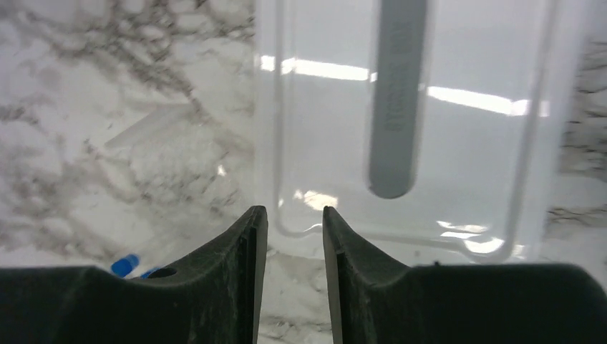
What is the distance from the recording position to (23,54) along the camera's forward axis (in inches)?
12.16

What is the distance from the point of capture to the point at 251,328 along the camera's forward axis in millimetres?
108

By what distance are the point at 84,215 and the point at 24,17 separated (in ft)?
0.66

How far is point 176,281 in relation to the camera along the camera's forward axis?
0.06 m

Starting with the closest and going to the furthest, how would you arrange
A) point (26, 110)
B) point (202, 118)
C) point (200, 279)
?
point (200, 279)
point (202, 118)
point (26, 110)

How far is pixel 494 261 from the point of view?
23.8 centimetres

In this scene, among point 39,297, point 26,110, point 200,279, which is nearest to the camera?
point 39,297

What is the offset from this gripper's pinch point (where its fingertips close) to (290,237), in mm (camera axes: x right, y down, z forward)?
(-7, 38, 128)

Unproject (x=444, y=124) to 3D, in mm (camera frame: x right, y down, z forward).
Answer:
(101, -36, 225)

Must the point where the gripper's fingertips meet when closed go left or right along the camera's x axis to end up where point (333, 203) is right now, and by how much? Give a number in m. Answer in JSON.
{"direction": "right", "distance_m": 0.029}

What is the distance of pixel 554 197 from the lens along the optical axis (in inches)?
8.60

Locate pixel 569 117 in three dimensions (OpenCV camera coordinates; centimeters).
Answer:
(17.7, -3.7, 20.6)

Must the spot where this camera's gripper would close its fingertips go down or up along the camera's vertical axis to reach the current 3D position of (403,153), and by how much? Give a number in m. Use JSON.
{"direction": "up", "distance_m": 0.034}

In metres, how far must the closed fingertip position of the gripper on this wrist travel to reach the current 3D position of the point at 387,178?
0.12

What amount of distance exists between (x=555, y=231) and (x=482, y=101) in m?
0.11

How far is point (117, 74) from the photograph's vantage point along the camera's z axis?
0.29 m

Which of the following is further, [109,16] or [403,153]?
[109,16]

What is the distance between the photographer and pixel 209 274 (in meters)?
0.07

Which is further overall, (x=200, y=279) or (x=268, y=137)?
(x=268, y=137)

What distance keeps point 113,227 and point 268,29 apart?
0.847ft

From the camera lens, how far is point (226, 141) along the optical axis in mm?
273

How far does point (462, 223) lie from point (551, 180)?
0.215ft

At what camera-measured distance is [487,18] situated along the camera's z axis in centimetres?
20.5

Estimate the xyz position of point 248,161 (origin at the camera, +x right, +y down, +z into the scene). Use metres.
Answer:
(-0.049, -0.011, 0.272)

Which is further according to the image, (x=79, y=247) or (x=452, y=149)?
(x=79, y=247)

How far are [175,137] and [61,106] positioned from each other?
0.14 m

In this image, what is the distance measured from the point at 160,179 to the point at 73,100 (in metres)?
0.12
